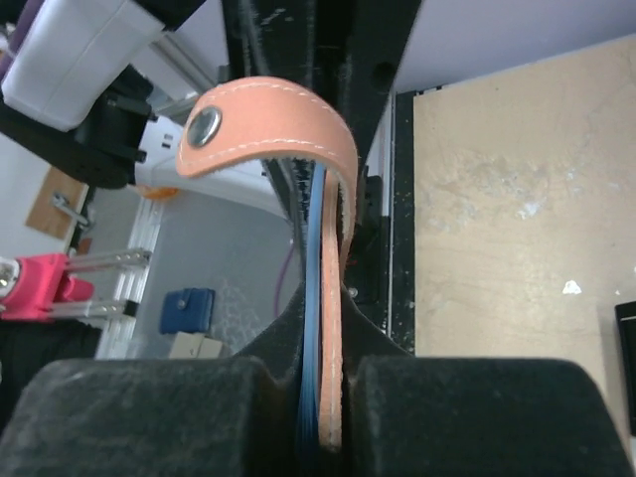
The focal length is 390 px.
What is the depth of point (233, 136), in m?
0.08
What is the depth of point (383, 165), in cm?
61.8
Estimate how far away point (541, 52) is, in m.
0.57
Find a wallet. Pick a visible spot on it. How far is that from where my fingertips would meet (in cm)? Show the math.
Where the fingertips would meet: at (321, 285), depth: about 15.0 cm
Wallet: at (186, 312), depth: about 67.2 cm
Ahead = object depth - fingertip depth = 67.2 - 15.0 = 52.2 cm
Right of the fingertips: about -23.8 cm
Down from the fingertips: about 10.3 cm
Distance = sqrt(ahead^2 + right^2 + down^2) = sqrt(52.2^2 + (-23.8)^2 + 10.3^2) = 58.3 cm
